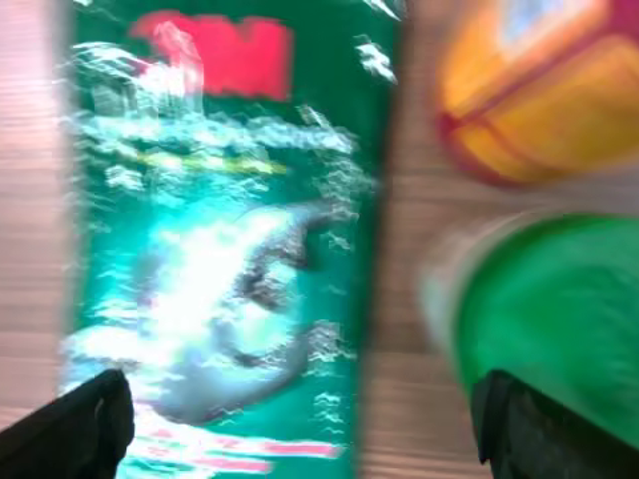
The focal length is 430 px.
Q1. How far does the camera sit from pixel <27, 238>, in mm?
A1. about 203 mm

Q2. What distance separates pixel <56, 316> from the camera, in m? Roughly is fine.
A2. about 0.20 m

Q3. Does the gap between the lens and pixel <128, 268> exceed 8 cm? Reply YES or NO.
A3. YES

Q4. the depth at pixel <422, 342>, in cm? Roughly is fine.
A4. about 19 cm

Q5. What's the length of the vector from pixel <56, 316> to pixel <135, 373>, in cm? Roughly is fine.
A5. about 6 cm

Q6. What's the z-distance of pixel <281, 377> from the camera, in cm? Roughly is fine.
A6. about 18 cm

